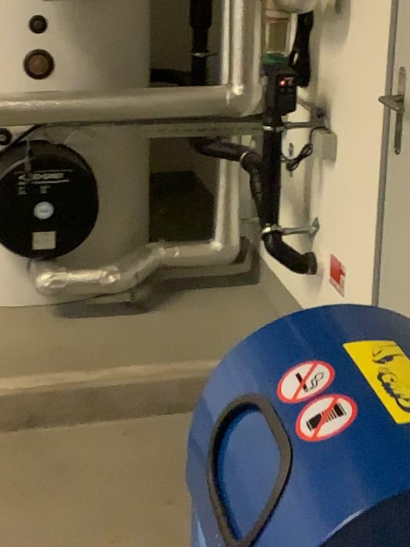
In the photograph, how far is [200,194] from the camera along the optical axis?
478 centimetres

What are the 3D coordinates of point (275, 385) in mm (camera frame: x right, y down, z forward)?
(78, 123, 1226)

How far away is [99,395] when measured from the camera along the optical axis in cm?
320

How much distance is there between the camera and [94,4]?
3634 millimetres

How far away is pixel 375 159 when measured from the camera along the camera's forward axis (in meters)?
2.95

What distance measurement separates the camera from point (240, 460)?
3.88ft

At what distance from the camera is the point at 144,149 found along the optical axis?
405 cm

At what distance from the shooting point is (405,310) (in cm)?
281

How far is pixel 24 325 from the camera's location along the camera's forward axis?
12.4 ft

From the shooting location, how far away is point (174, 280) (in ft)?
13.4

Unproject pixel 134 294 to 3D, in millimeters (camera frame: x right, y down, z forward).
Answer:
(-260, 78, 3996)

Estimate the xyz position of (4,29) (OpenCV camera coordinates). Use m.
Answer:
(-0.68, -0.82, 3.54)
